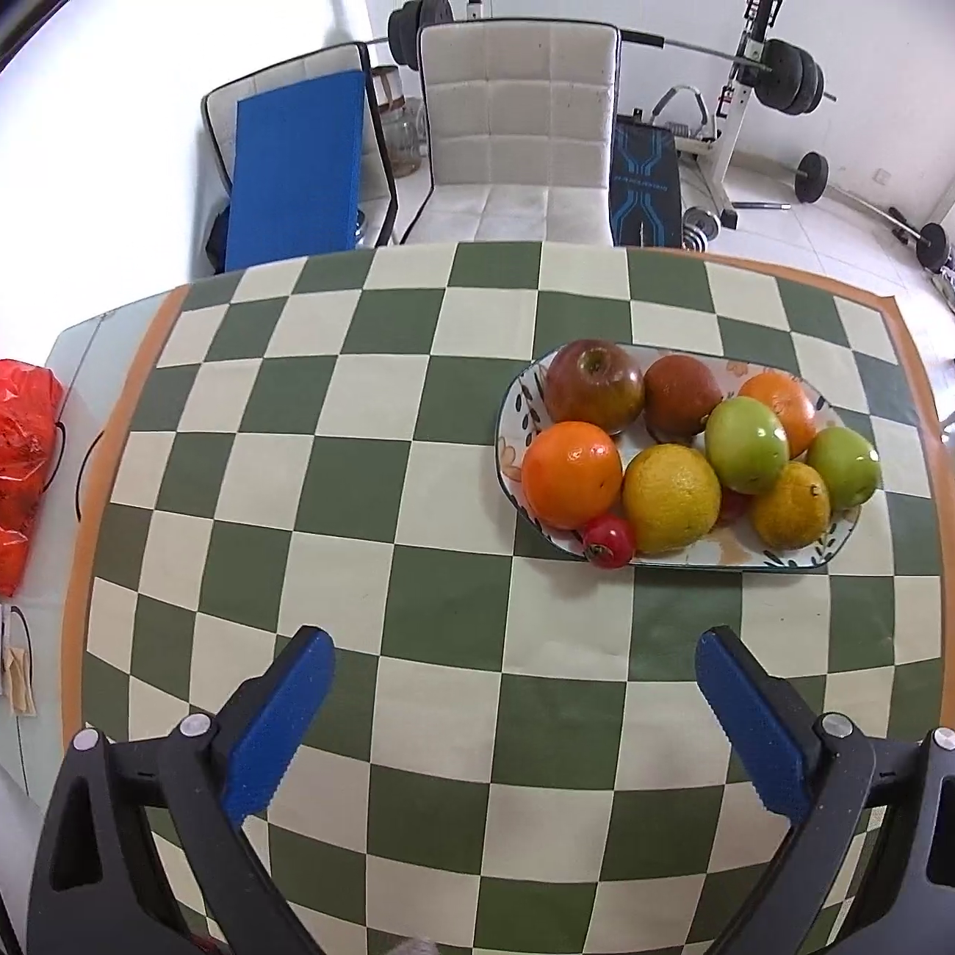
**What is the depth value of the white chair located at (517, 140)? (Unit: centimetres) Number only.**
72.7

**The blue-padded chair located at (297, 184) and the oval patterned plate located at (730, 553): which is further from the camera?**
blue-padded chair

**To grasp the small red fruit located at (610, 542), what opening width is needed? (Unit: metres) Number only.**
0.028

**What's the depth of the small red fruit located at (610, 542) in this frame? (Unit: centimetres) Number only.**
23.5

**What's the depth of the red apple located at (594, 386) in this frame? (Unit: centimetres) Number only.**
25.1

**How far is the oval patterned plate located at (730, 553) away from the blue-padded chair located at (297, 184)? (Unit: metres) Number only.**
0.931

